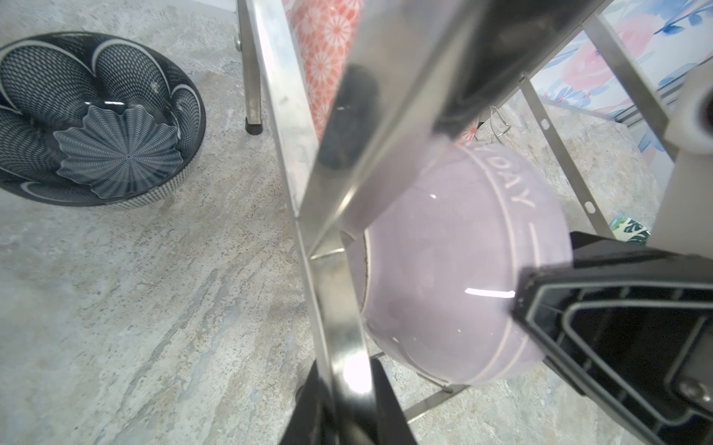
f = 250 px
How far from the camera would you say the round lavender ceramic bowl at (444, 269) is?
8.5 cm, roughly.
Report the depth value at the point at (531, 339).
It's about 8.7 cm away.
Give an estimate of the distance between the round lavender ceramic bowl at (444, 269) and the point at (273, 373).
It's about 16.1 cm.
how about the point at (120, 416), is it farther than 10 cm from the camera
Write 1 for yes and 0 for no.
1
